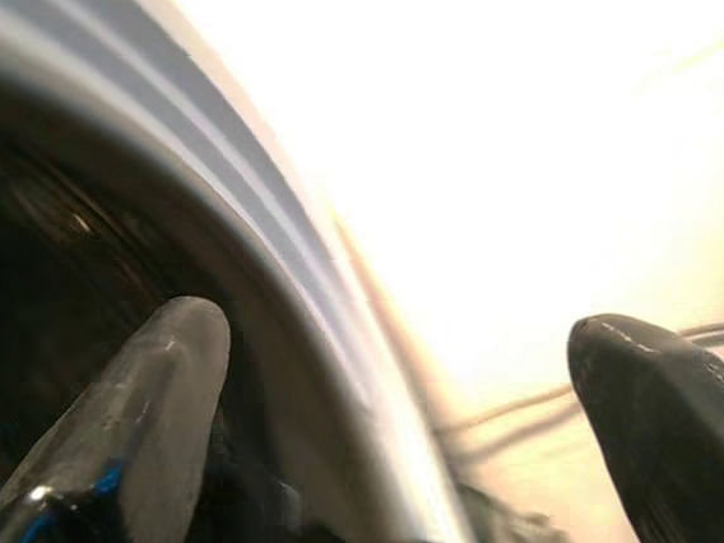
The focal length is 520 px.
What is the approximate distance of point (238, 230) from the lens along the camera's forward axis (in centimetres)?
22.0

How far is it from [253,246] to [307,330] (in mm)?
57

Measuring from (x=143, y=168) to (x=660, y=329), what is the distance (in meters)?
0.161

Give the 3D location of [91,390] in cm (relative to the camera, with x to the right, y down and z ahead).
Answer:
(-3.4, 1.5, 6.4)

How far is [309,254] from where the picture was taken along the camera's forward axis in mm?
249

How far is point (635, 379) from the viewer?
7.7 cm

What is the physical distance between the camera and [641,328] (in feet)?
0.272

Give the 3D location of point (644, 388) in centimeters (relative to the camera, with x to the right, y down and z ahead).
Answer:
(4.0, 1.7, 7.5)

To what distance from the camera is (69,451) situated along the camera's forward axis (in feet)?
0.185

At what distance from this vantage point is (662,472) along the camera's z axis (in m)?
0.070

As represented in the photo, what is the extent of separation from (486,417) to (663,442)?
1.518 feet

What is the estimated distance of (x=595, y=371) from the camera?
0.291 ft

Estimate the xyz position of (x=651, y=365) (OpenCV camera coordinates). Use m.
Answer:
(0.041, 0.013, 0.074)

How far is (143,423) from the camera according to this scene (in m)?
0.062

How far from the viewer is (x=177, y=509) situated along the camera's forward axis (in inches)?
2.71

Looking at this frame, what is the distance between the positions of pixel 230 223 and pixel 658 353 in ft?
0.572
